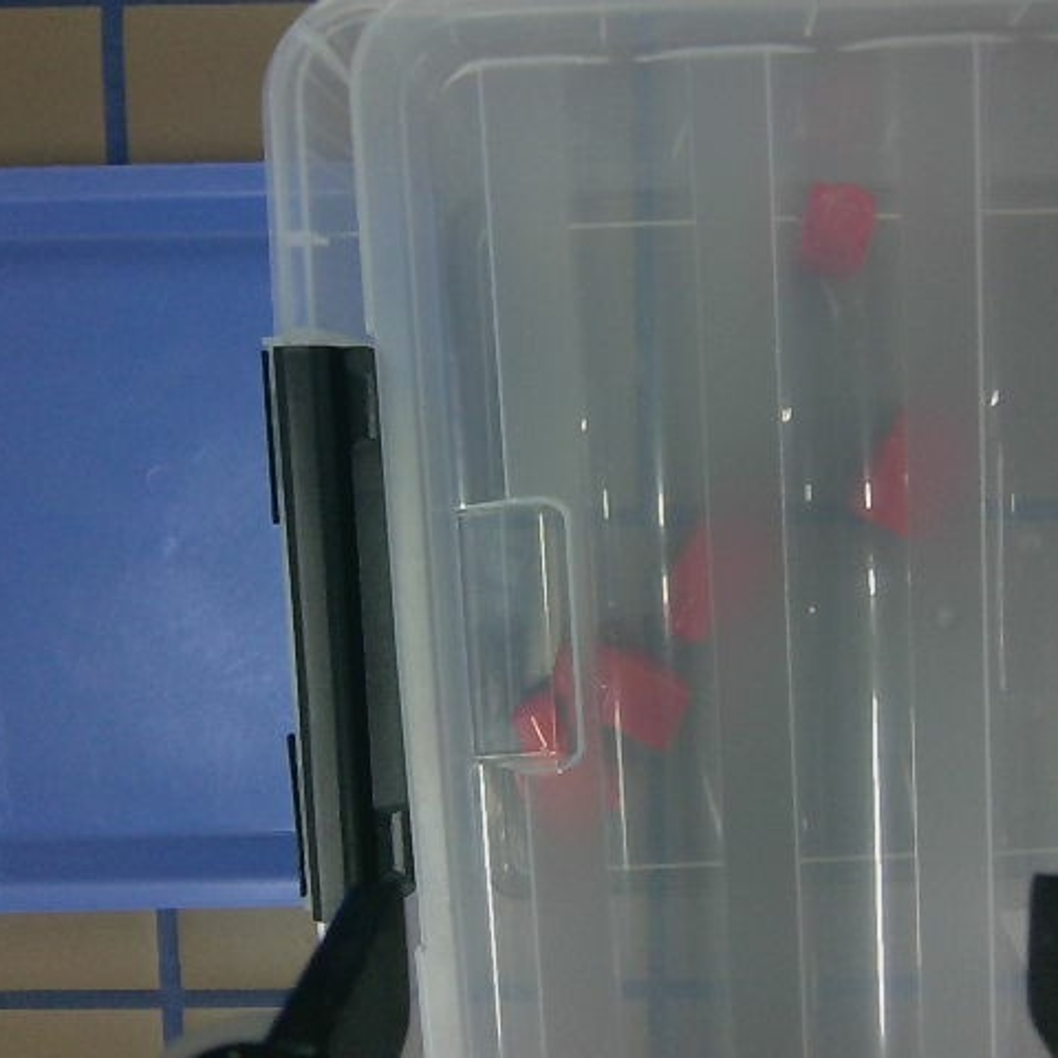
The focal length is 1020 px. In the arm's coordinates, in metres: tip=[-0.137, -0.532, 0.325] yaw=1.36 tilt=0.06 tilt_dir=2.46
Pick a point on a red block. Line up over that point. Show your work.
Red block: pixel (838, 225)
Where the gripper would land: (646, 610)
Gap right in the image ≈ 0.056 m
Gap up in the image ≈ 0.140 m
Image right, in the arm's axes = (cos(yaw), sin(yaw)) = (cos(1.36), sin(1.36)) = (0.209, 0.978)
Image up, in the arm's axes = (-sin(yaw), cos(yaw)) = (-0.978, 0.209)
Move = gap right × image right + gap up × image up = 0.056 × (0.209, 0.978) + 0.140 × (-0.978, 0.209) = (-0.125, 0.084) m
Goal = tip + move = (-0.137, -0.532) + (-0.125, 0.084) = (-0.262, -0.448) m
Length of the move = √((-0.125)² + 0.084²) = 0.151 m
Lined up before moving (within 0.02 m)? 0.151 ≥ 0.02, so no
